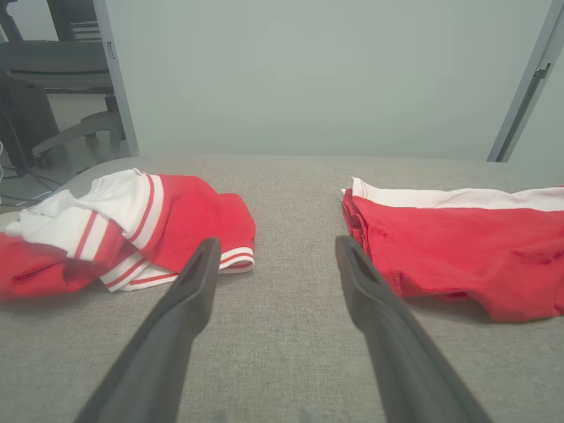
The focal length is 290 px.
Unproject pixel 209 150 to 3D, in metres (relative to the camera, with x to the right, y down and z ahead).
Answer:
(-0.187, -0.155, 0.737)

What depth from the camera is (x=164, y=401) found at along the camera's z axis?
0.06 meters

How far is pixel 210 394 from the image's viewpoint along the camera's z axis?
0.17 metres

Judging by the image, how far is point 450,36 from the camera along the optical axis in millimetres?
601

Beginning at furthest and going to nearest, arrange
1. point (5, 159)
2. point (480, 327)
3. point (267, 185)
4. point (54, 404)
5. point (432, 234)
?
point (5, 159)
point (267, 185)
point (432, 234)
point (480, 327)
point (54, 404)

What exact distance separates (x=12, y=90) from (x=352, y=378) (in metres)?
1.44

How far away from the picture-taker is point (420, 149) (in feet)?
2.47

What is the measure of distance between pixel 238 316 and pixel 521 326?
0.21 m

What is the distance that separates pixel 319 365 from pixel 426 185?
0.28m

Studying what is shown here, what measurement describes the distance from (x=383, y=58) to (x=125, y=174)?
57.9cm

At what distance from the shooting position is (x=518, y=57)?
632 millimetres

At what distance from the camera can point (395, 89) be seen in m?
0.66

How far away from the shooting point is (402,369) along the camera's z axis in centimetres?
6.2

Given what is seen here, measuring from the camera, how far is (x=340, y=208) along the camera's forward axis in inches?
12.69

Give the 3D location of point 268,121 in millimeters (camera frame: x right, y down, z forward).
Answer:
(-35, -215, 695)

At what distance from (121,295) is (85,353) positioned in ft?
0.15

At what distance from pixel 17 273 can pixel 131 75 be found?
568 millimetres

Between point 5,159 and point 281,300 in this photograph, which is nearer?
point 281,300

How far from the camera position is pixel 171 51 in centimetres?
59.3

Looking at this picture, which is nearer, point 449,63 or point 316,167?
point 316,167

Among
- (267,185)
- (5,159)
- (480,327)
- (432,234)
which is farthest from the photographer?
(5,159)

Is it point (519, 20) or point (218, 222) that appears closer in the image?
point (218, 222)

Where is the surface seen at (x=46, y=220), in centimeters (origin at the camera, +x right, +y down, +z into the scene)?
(-17.6, 0.7, 21.2)
